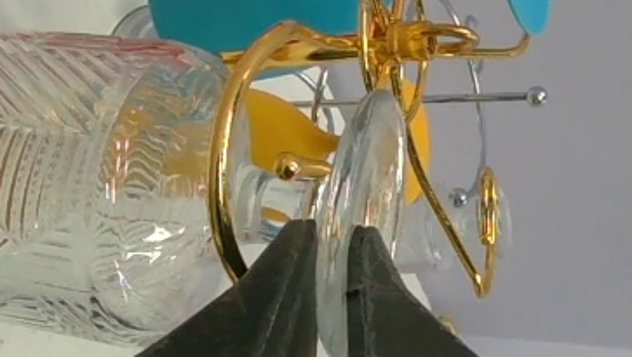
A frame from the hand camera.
Work out how far the surface at (159,87) is from the camera's viewpoint. Roughly is fine. ~16 centimetres
Guess how far the surface at (20,204) is from the lens. Roughly is fine. ~16 centimetres
Can you tell how far the surface at (509,354) is from the camera? Roughly is fine. ~115 centimetres
I'd like the distance from the camera to the surface at (164,100). Roughly is fine. ~16 centimetres
